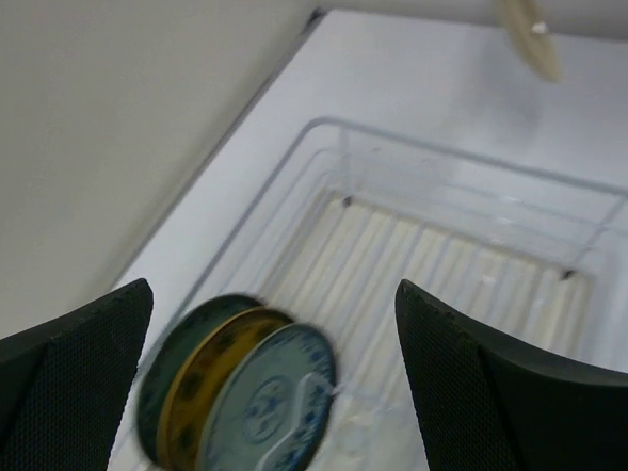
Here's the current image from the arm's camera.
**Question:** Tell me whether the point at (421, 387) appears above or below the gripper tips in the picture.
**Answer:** below

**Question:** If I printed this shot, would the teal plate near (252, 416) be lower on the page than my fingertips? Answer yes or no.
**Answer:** yes

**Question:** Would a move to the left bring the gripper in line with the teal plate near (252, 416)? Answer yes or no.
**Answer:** yes

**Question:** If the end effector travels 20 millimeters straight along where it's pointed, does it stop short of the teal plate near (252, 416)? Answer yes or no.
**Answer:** no

